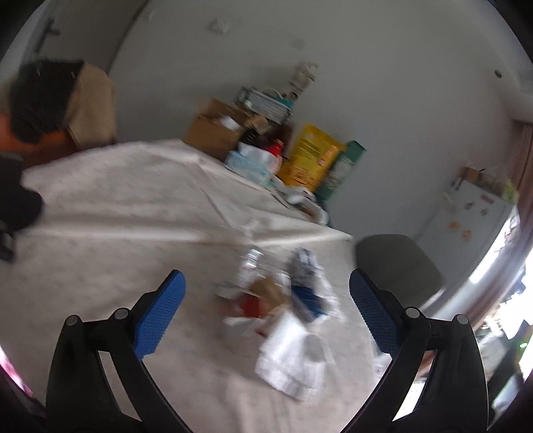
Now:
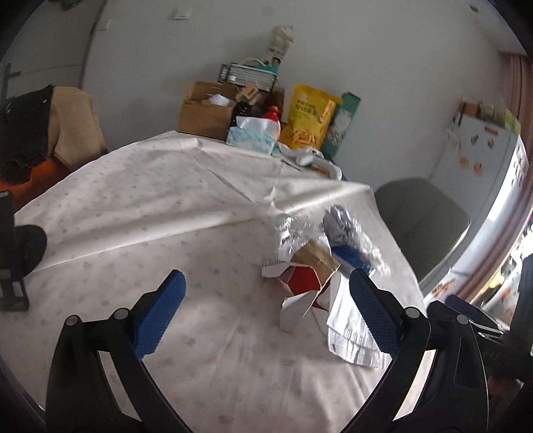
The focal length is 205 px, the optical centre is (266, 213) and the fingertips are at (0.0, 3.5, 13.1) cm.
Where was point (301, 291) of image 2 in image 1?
[247, 316]
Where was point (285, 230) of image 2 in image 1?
[246, 260]
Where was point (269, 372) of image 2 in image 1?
[201, 377]
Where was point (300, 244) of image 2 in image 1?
[259, 276]
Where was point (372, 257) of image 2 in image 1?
[326, 303]
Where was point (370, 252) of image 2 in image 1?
[326, 298]
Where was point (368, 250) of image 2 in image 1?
[325, 296]
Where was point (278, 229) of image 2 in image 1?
[242, 258]
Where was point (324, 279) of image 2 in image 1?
[270, 312]
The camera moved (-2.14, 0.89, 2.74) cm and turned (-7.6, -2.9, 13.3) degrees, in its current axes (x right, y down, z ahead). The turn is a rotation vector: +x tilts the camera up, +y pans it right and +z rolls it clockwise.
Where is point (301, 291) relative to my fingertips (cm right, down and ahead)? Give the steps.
In image 1: (247, 316)
Lens distortion: small
With the camera's turn undone = (247, 316) rotated by (7.6, 2.9, -13.3) degrees = (278, 284)
Disparity in x = 278 - 301 = -23 px
Pixels from centre = 278 - 266 = 12 px
Depth = (focal length * move right - pixels from centre * move ahead) / disparity = (205 * (-2.14) - 12 * 2.74) / (-23) = (-438.7 - 32.88) / (-23) = -471.58 / (-23) = 20.5 cm
Right of the camera ~ 3.7 cm
Down from the camera ~ 8.3 cm
Offset = (right, down, depth) - fingertips = (3.7, 8.3, 20.5) - (0.0, 3.5, 13.1) = (3.7, 4.8, 7.4) cm
Would the fingertips close on that exact spot? no
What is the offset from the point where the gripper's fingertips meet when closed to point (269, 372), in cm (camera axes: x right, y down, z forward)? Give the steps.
In image 1: (201, 377)
Lens distortion: too large to triangulate
Depth by eye ~ 13.5 cm
Right of the camera ~ 0.2 cm
Down from the camera ~ 13.5 cm
Offset = (right, down, depth) - fingertips = (0.2, 13.5, 13.5) - (0.0, 3.5, 13.1) = (0.2, 10.0, 0.4) cm
Would the fingertips close on that exact spot? no
